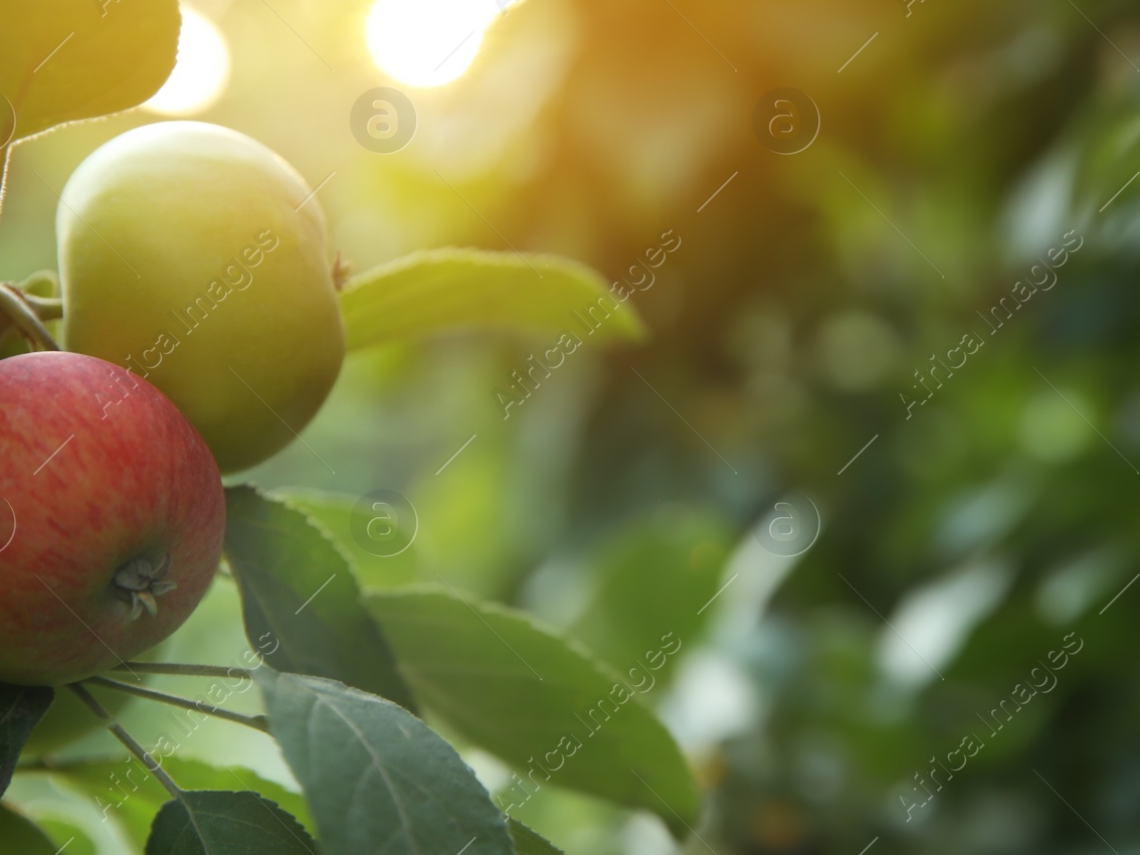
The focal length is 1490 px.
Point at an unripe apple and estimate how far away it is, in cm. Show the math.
Pixel: (204, 280)
Opposite edges: (118, 139), (295, 435)
Size in pixels = √((295 - 118)² + (435 - 139)²) = 345 px
Actual size ≈ 6.9 cm
Distance from the camera = focal length · actual size / size in pixels = 1490 · 6.9 / 345 = 29.8 cm
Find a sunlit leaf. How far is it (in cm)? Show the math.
Pixel: (537, 700)
Opposite edges: (367, 597), (695, 794)
Size in pixels = √((695 - 367)² + (794 - 597)²) = 383 px
Actual size ≈ 8.8 cm
Distance from the camera = focal length · actual size / size in pixels = 1490 · 8.8 / 383 = 34.2 cm
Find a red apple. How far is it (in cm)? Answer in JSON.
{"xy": [51, 520], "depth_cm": 26.7}
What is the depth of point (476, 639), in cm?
33.8
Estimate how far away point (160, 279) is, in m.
0.292
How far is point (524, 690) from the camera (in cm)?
34.6
